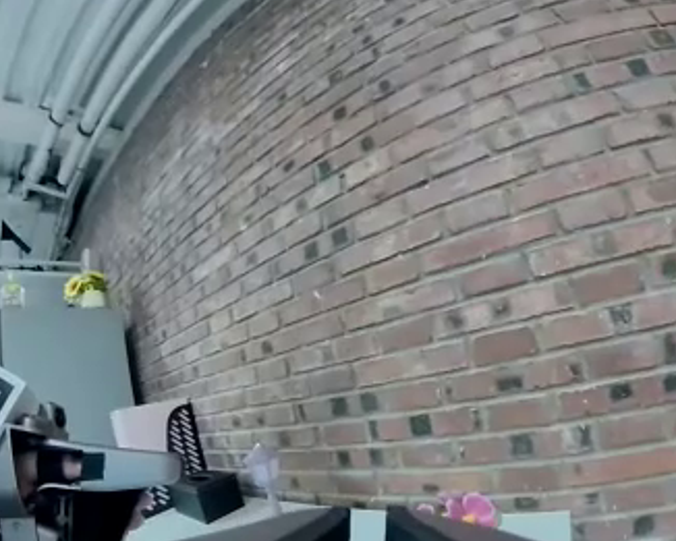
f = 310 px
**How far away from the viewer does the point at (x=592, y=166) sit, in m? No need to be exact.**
0.43 metres

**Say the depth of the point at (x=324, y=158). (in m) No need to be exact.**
0.76 metres

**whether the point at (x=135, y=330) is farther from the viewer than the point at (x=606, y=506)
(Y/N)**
Y

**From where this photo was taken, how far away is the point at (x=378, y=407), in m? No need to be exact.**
0.57 metres

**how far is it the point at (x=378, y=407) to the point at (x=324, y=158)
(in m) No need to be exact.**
0.58 metres

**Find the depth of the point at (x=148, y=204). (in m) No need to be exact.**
1.35 metres

